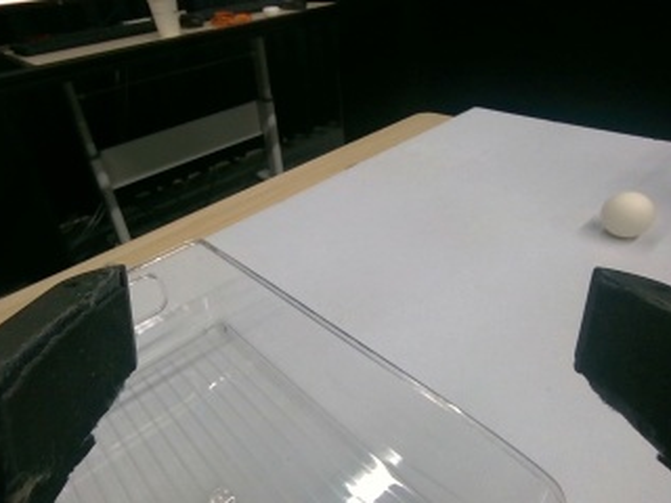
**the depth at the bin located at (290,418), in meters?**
Somewhere near 0.276 m.

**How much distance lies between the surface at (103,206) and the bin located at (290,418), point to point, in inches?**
My estimate is 64.0 in.

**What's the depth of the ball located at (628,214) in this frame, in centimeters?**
It's 39.1 cm away.

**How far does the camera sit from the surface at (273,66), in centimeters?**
Roughly 228.3 cm from the viewpoint.

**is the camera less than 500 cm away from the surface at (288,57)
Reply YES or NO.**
YES.

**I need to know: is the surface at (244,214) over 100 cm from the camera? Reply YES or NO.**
NO.

